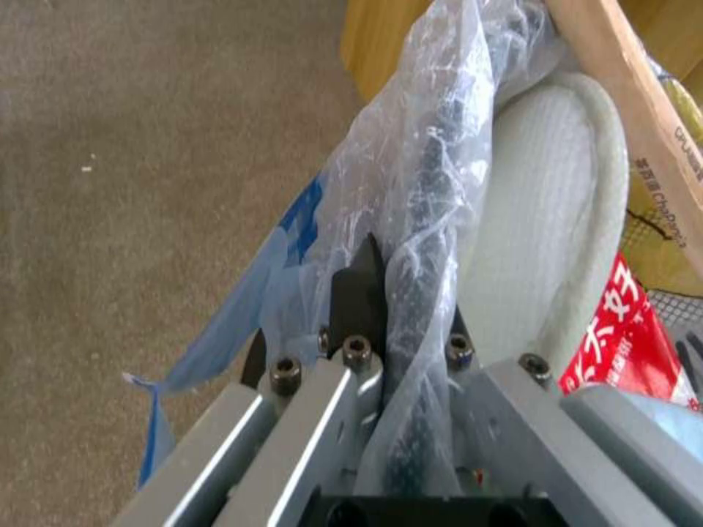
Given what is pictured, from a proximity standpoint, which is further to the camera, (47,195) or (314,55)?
(314,55)

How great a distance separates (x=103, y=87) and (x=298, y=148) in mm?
314

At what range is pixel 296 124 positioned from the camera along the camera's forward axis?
636mm

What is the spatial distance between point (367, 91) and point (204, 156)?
0.336m

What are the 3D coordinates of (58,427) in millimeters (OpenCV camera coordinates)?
(-290, 121, 352)

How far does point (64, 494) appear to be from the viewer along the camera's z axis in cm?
33.0

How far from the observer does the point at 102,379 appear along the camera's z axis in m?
0.380

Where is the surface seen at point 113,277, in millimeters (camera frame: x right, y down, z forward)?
(-288, 10, 432)

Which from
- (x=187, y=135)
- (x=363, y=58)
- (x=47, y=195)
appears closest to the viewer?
(x=47, y=195)

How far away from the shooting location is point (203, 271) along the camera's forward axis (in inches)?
18.36

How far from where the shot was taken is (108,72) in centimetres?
57.6

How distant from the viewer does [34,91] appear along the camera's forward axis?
52.1 cm

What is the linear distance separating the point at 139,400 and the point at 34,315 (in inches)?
5.56

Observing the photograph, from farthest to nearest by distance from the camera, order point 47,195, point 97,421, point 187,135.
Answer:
point 187,135 > point 47,195 > point 97,421

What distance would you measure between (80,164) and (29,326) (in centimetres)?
18.9

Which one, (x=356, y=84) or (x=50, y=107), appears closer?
(x=50, y=107)

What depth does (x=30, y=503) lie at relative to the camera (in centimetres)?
32.2

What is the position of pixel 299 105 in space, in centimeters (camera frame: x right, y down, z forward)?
(-9.2, -22.6, 66.3)

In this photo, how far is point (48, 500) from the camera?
326 mm

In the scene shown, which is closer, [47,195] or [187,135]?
[47,195]

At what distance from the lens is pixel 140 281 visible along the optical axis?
1.439ft

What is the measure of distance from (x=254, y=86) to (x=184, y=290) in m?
0.342

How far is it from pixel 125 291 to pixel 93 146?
0.652 ft
